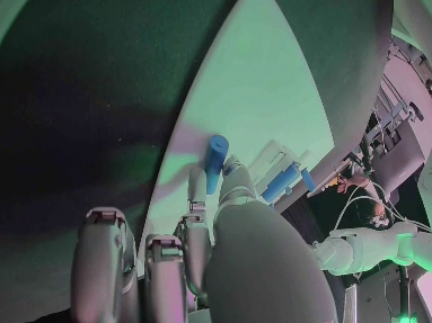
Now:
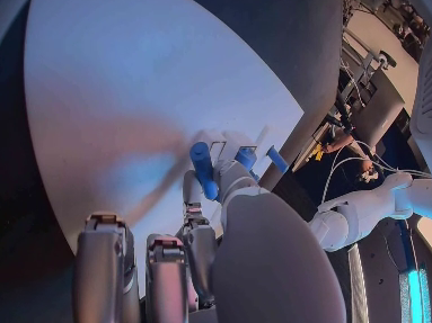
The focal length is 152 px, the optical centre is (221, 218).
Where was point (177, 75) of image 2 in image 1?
[279, 99]
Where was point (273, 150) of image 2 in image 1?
[305, 171]
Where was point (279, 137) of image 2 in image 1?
[311, 161]
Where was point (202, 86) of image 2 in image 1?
[286, 110]
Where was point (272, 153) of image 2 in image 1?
[304, 173]
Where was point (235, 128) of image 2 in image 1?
[289, 145]
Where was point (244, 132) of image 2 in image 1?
[293, 149]
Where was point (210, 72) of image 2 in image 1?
[293, 104]
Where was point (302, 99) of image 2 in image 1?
[336, 132]
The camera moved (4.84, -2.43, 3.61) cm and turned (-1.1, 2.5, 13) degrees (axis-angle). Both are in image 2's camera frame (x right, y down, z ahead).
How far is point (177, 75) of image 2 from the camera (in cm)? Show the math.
Same point in image 1: (279, 99)
Lens distortion: too large to triangulate
Depth by eye ≈ 6.9 cm
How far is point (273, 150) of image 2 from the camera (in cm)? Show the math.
Same point in image 1: (305, 171)
Lens distortion: too large to triangulate
Depth by eye ≈ 24.2 cm
